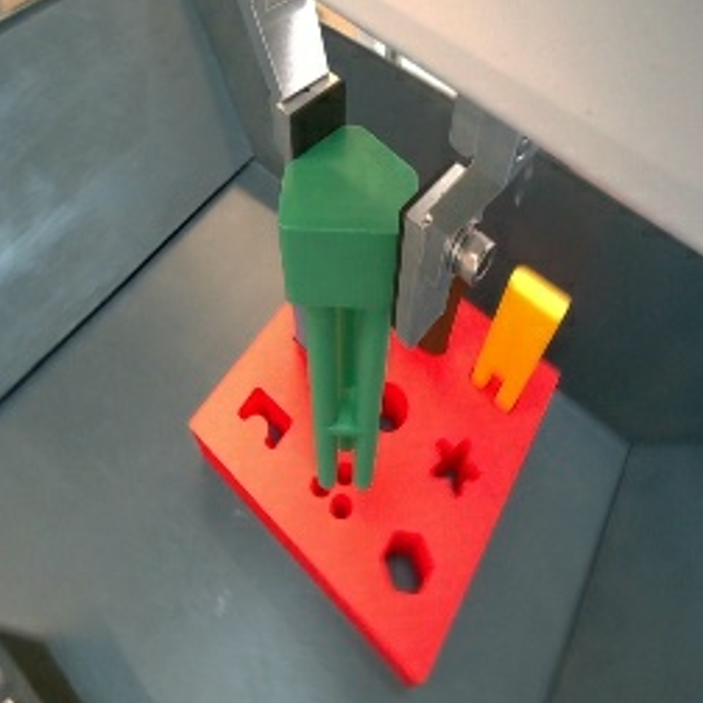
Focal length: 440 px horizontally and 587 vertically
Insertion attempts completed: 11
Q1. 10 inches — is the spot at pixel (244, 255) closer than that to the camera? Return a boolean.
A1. false

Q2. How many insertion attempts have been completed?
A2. 11 insertion attempts have been completed.

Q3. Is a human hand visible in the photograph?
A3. No, a human hand is not visible.

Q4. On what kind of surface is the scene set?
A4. The scene is set on a smooth, dark grey surface with raised, sloping sides.

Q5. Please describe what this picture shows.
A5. A metal gripper holds a green pronged piece above a red board with variously shaped holes, in which a yellow piece stands, within a dark grey enclosure.

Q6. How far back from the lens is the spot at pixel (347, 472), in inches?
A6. It's about 13.7 inches away.

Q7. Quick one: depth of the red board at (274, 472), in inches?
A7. About 13.5 inches.

